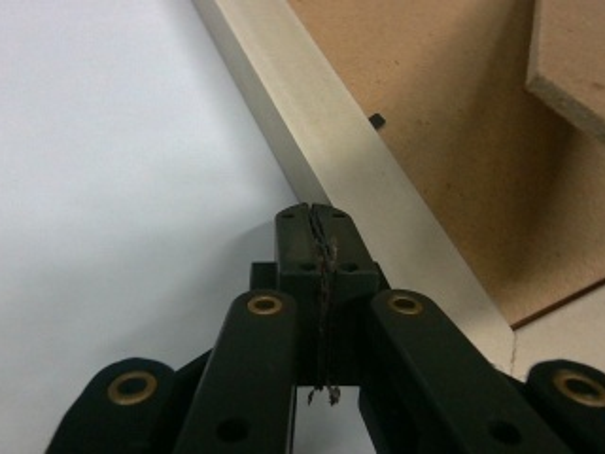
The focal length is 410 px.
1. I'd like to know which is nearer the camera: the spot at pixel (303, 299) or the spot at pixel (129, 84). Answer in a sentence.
Depth-wise, of the spot at pixel (303, 299) and the spot at pixel (129, 84), the nearer is the spot at pixel (303, 299).
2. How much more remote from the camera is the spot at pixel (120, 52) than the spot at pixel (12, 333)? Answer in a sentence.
The difference in camera distance, the spot at pixel (120, 52) minus the spot at pixel (12, 333), is 5.2 cm.
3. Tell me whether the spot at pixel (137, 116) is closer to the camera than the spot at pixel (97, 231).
No.
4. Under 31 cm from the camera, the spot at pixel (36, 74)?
Yes.
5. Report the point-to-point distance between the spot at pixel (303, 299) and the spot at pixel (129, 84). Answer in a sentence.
The direct distance between the spot at pixel (303, 299) and the spot at pixel (129, 84) works out to 11.3 cm.
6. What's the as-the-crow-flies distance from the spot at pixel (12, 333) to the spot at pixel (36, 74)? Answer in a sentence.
Taking depth into account, the spot at pixel (12, 333) and the spot at pixel (36, 74) are 9.4 cm apart.
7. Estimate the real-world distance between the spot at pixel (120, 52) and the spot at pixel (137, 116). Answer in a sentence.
A straight line from the spot at pixel (120, 52) to the spot at pixel (137, 116) would be 3.3 cm long.
